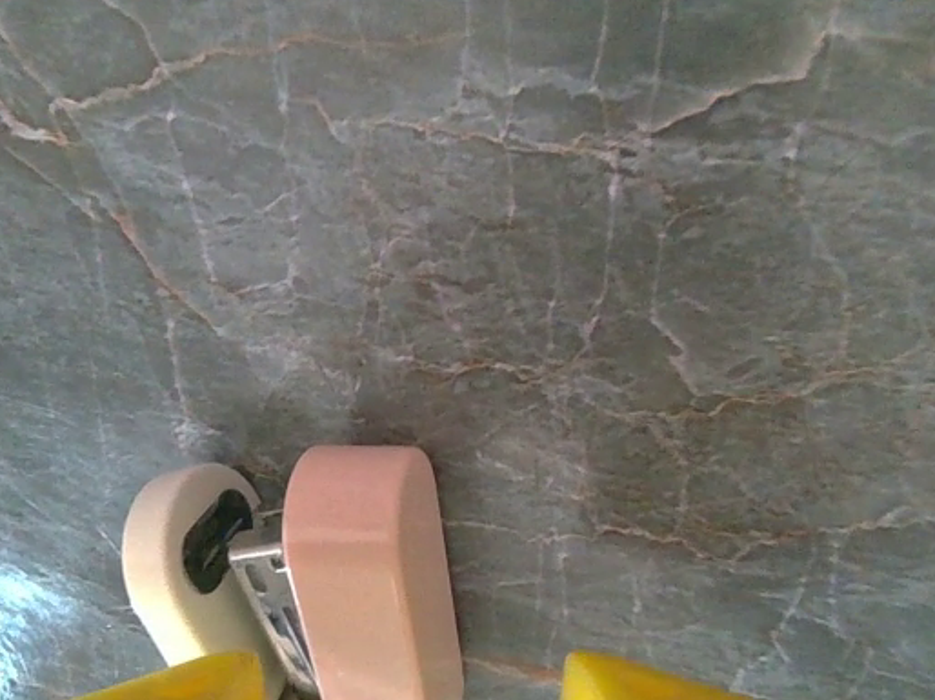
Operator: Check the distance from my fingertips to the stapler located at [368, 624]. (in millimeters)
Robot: About 10 mm.
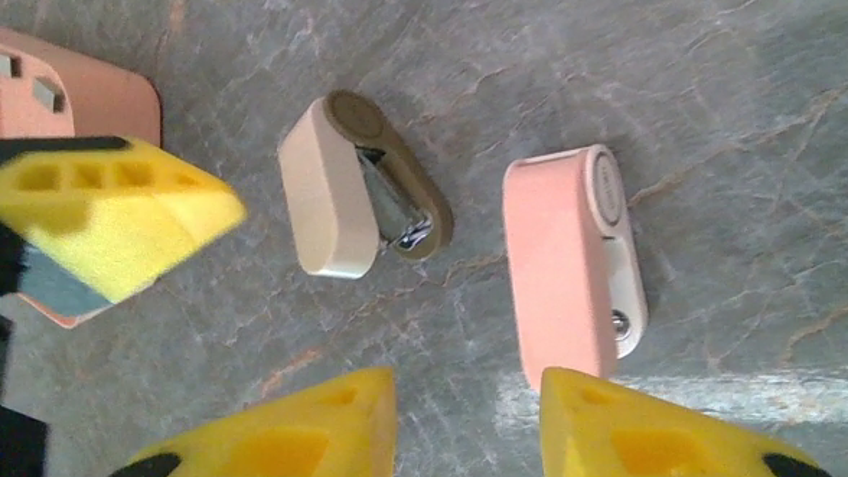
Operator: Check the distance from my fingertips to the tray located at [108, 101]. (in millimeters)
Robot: About 231 mm.
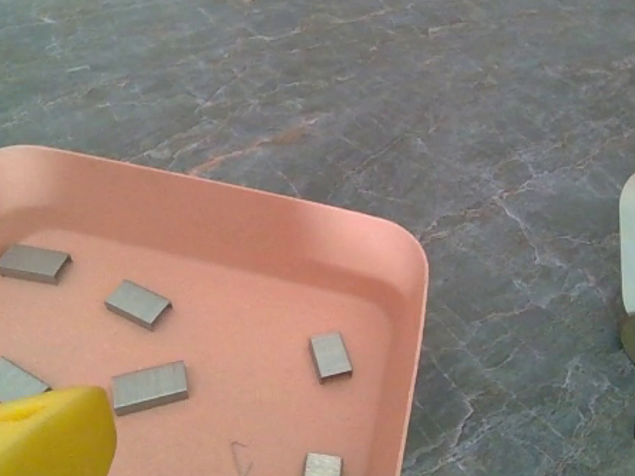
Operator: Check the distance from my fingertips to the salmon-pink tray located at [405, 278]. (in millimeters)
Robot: About 121 mm.
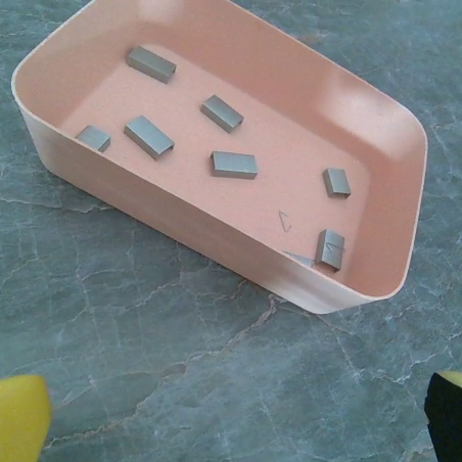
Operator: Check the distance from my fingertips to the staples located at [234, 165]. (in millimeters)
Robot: About 146 mm.
